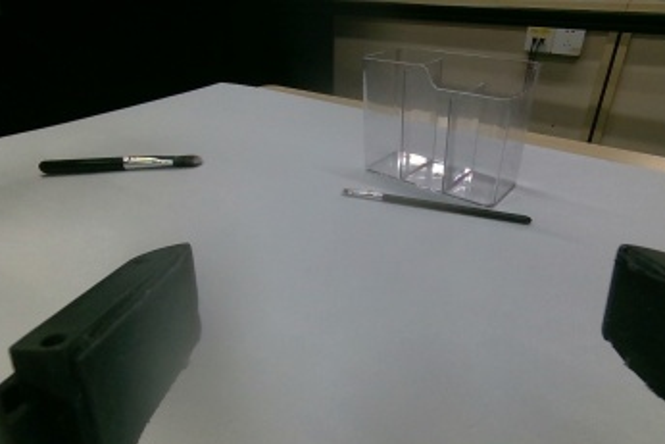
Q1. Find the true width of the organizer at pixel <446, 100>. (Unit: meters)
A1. 0.127 meters.

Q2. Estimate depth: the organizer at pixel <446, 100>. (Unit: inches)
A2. 12.0 inches.

